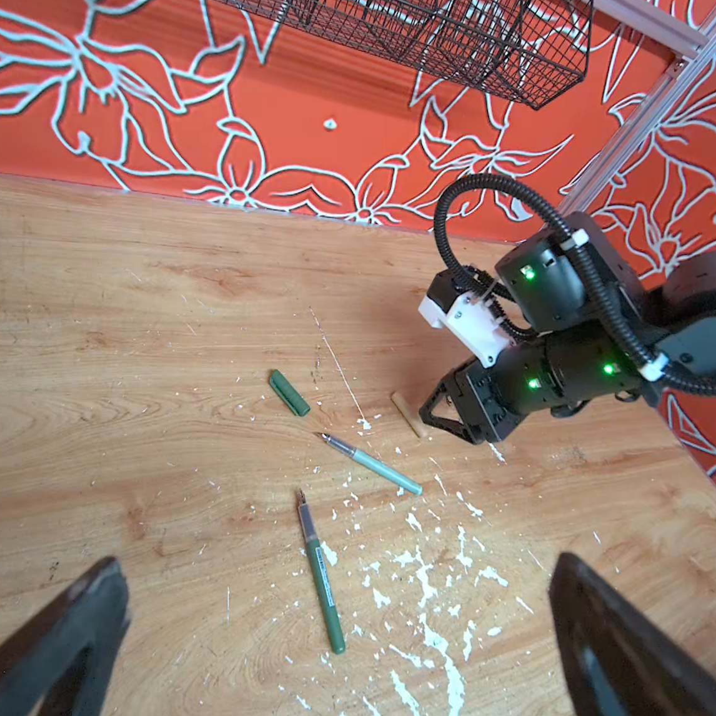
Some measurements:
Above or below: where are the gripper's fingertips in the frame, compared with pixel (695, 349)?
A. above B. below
B
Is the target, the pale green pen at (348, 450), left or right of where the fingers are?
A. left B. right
B
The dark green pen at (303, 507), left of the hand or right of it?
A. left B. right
A
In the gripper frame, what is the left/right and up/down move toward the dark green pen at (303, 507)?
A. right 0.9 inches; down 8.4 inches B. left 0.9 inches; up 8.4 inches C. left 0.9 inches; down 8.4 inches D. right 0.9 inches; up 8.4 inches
C
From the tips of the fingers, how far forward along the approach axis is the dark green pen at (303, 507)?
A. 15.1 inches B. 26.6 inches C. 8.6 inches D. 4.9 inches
C
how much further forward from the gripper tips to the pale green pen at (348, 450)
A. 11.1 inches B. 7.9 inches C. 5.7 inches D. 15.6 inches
A
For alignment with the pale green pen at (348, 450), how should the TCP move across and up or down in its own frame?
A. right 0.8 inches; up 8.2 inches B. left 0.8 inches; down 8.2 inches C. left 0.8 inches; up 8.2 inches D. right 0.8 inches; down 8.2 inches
D
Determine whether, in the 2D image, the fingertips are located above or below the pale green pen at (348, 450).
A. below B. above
A
